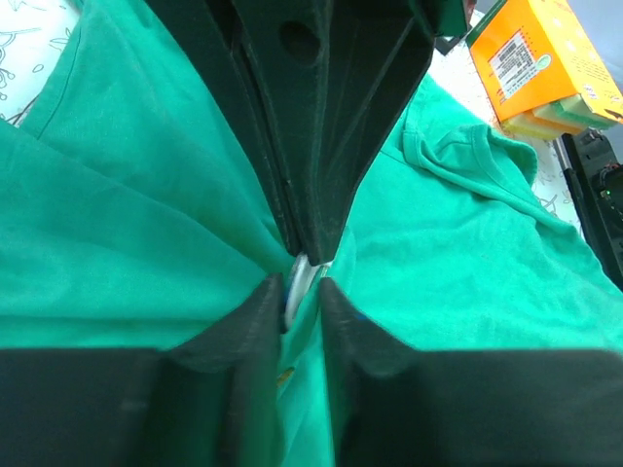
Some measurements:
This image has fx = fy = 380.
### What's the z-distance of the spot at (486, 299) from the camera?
Roughly 9.2 in.

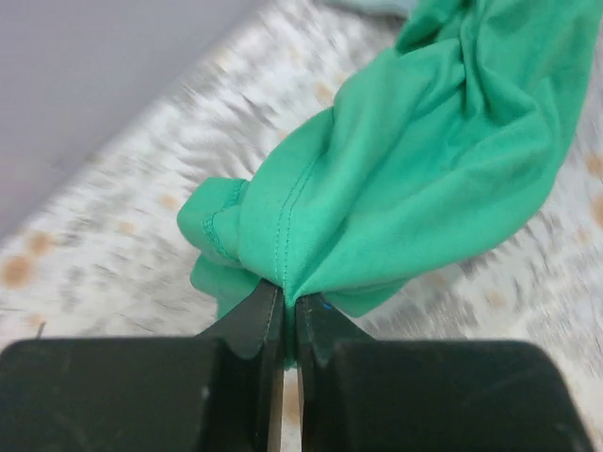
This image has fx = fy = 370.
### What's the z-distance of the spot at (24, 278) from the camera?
Roughly 16.0 in.

